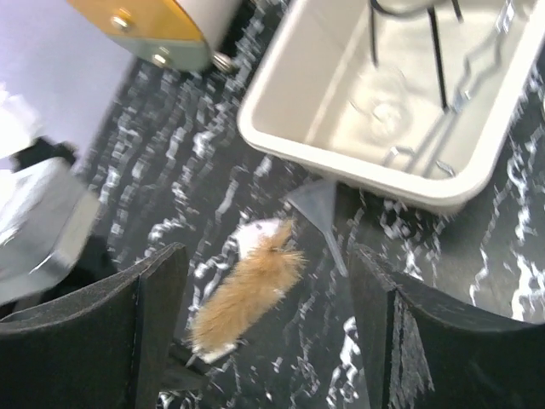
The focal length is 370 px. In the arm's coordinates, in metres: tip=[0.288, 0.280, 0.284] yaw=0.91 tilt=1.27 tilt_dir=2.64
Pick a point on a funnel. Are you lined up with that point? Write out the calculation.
Funnel: at (310, 199)
Where the gripper would land if lowered vertically: (396, 308)
Error right in the picture ~ -0.088 m
Error up in the picture ~ 0.131 m
Picture right, in the arm's axes = (cos(yaw), sin(yaw)) = (cos(0.91), sin(0.91)) = (0.614, 0.790)
Picture up, in the arm's axes = (-sin(yaw), cos(yaw)) = (-0.790, 0.614)
Move = error right * picture right + error up * picture up = -0.088 * (0.614, 0.790) + 0.131 * (-0.790, 0.614) = (-0.158, 0.011) m
New position = tip + move = (0.288, 0.280) + (-0.158, 0.011) = (0.130, 0.291) m
Distance to move = sqrt((-0.158)**2 + 0.011**2) = 0.158 m
Lined up (within 0.02 m)? 0.158 >= 0.02, so no
